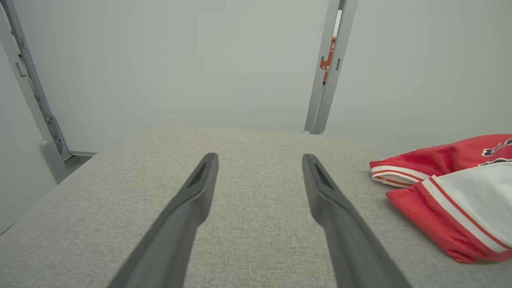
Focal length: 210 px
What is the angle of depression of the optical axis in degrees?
30
